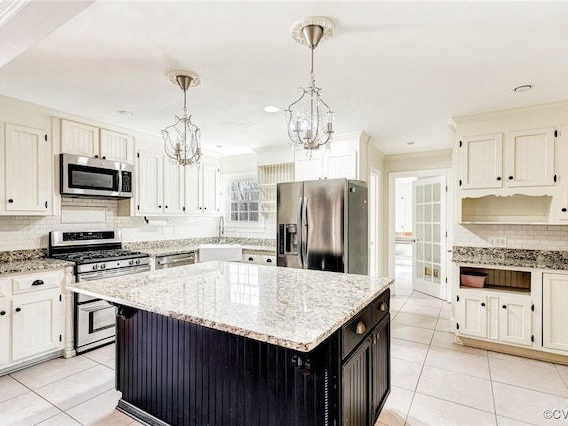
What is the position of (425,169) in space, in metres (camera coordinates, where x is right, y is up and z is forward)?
(2.33, 0.71, 5.28)

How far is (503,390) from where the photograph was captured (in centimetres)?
253

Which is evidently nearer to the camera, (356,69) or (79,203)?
(356,69)

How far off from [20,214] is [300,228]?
9.20 ft

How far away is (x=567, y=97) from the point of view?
294 centimetres

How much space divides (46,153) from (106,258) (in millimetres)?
1214

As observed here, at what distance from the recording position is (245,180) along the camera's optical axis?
5.40 meters

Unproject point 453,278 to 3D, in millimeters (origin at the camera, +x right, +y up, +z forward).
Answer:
(1871, -722, 3540)

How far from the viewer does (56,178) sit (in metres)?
3.34

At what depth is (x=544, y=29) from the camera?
1.86 meters

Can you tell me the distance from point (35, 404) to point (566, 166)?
495cm

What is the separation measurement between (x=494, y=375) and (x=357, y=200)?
2.12 metres

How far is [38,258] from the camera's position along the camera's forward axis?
3360 mm

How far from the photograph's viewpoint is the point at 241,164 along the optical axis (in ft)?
17.9

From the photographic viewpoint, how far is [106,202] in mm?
4027

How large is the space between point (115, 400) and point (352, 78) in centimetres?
305

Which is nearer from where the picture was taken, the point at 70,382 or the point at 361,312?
the point at 361,312

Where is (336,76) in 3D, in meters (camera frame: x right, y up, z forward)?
(0.41, 1.07, 2.52)

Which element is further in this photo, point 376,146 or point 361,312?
point 376,146

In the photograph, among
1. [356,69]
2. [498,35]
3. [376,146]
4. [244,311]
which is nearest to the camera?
[244,311]

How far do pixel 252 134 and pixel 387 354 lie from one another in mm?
3083

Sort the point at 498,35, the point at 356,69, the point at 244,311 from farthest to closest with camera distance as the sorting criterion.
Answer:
the point at 356,69
the point at 498,35
the point at 244,311

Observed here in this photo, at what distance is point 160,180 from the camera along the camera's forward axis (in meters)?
4.38
